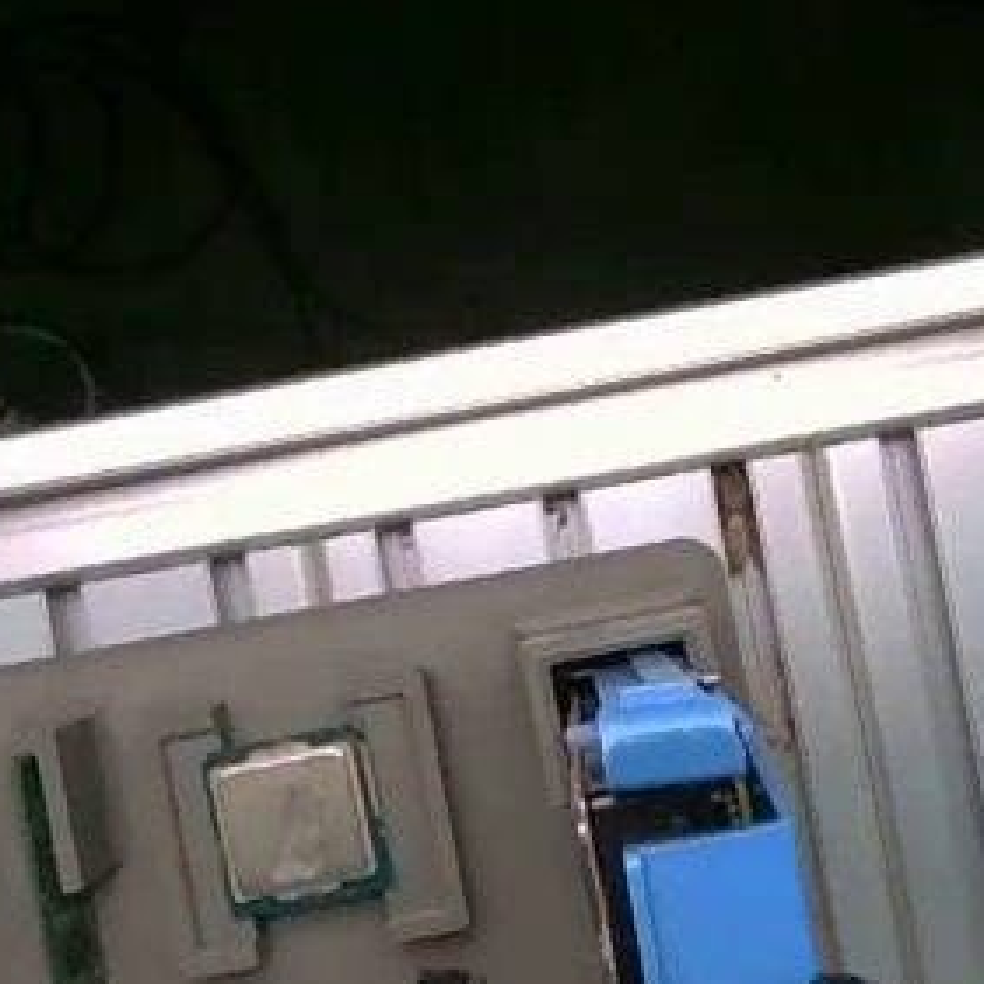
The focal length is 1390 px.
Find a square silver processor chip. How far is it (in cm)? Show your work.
Position in the image: (295, 824)
Edge pixels: (280, 747), (311, 902)
Apparent span = sqrt((311 - 280)^2 + (902 - 747)^2) = 158 px
Physical span ≈ 3.4 cm
Depth = focal length * physical span / apparent span = 1390 * 3.4 / 158 = 29.9 cm
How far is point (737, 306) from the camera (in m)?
0.323
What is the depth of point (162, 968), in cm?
31.3
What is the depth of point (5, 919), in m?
0.312
